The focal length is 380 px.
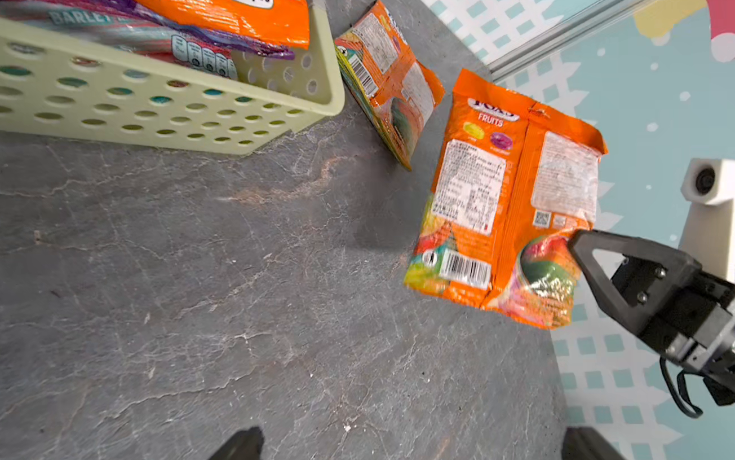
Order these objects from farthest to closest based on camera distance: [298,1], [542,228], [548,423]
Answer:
[548,423] > [542,228] > [298,1]

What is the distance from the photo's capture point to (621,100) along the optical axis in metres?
0.67

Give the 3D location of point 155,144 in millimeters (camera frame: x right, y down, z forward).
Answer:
(-111, -42, 216)

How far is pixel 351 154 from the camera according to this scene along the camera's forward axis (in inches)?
14.02

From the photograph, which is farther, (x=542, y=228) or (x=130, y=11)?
(x=542, y=228)

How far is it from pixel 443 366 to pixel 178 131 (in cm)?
30.2

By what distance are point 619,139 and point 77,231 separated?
79.1 cm

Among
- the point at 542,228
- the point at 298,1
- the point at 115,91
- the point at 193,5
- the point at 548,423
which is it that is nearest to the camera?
the point at 115,91

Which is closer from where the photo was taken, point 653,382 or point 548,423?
point 548,423

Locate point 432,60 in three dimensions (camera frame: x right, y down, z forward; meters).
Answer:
(0.097, -0.231, 0.552)

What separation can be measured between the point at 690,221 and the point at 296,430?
0.33 metres

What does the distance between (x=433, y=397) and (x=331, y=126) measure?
9.99 inches

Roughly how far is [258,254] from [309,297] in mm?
47

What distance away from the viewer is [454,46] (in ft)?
2.10

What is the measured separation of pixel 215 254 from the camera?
234mm

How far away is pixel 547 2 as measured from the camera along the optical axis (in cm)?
67.5

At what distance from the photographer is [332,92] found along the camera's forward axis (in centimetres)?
21.8

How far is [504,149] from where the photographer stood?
11.36 inches

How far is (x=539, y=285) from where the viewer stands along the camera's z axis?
0.895 ft

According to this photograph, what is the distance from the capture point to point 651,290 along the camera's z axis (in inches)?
10.22

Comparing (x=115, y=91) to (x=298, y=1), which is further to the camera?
(x=298, y=1)

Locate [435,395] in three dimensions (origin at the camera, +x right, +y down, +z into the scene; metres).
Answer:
(0.068, 0.149, 0.355)

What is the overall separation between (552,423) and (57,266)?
625 millimetres
